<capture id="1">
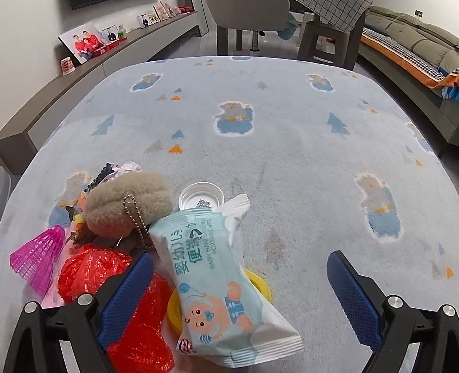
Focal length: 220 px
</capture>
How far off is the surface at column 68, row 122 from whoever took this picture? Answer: 32 centimeters
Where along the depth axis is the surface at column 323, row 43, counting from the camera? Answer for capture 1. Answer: 206 centimeters
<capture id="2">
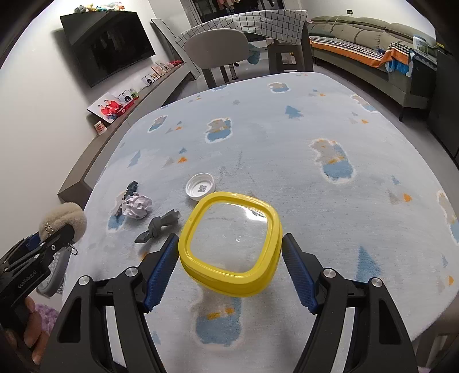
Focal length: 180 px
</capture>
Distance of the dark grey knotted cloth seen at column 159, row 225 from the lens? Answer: 21 centimeters
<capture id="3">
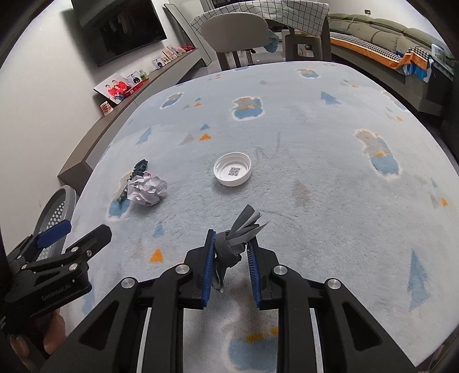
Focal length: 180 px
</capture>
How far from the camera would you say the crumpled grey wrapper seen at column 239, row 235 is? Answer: 10 centimeters
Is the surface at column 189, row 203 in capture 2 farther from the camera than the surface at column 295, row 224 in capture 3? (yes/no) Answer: Yes
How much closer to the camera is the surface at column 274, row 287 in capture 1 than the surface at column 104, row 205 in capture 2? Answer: 14 centimeters
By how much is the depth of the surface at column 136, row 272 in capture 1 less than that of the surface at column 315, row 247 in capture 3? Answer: 4 centimeters
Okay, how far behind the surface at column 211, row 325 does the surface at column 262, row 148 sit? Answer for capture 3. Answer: 9 centimeters
